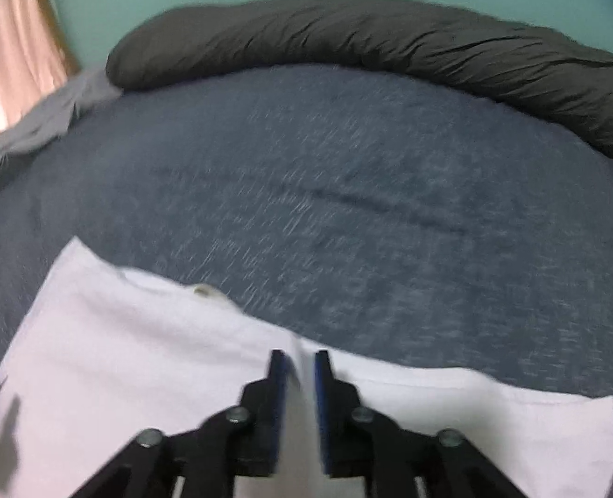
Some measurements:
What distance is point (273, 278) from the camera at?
Seen from the camera, point (273, 278) lies at a depth of 18.6 cm.
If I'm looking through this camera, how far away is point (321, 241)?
Point (321, 241) sits 20.6 cm from the camera.
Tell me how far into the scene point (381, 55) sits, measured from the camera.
From where the picture was taken, point (381, 55) is about 44.7 cm away.
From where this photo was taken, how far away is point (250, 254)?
Measured from the camera, point (250, 254) is 20.3 cm away.
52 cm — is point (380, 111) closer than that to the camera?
Yep.
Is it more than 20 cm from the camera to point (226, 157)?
Yep.
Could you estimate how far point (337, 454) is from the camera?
Relative to the camera, point (337, 454) sits at a depth of 6.4 cm.
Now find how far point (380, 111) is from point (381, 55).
The distance of point (381, 55) from point (380, 111) is about 20.9 cm.
